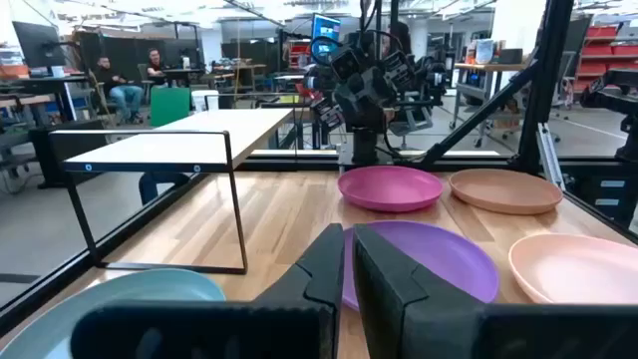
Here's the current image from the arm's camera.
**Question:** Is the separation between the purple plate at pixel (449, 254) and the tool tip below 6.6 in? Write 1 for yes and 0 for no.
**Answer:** 0

